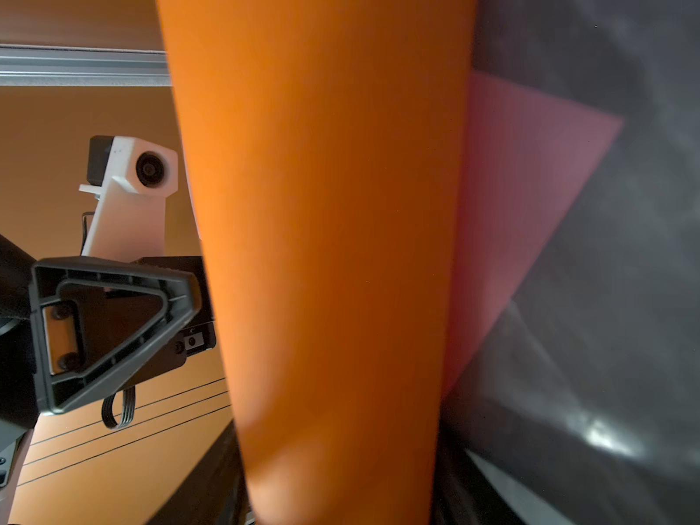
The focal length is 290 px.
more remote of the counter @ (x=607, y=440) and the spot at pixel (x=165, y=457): spot at pixel (x=165, y=457)
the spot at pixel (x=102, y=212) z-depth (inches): 6.8
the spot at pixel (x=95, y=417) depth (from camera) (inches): 23.5
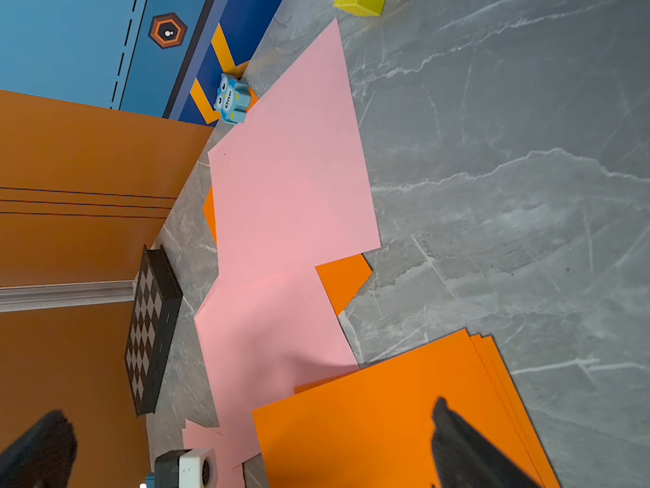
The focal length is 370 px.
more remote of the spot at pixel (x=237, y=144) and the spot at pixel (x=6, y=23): spot at pixel (x=237, y=144)
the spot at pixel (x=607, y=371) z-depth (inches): 8.6
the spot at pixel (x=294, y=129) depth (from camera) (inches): 15.8
